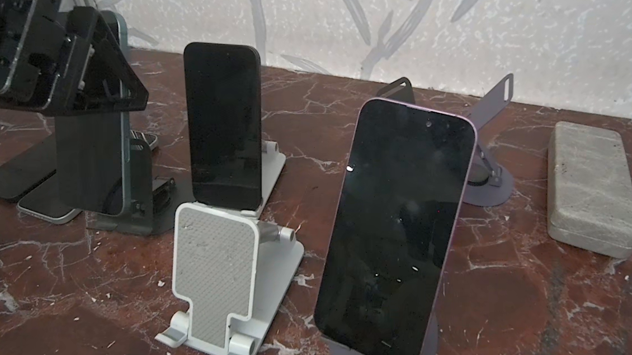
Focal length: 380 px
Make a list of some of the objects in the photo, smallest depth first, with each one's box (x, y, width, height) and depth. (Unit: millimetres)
- black smartphone: [55, 11, 76, 204], 320 mm
- black smartphone: [183, 42, 80, 168], 336 mm
- black smartphone: [17, 175, 63, 49], 398 mm
- black phone stand: [87, 133, 107, 103], 399 mm
- black phone stand: [375, 73, 139, 134], 413 mm
- white phone stand: [239, 140, 47, 78], 439 mm

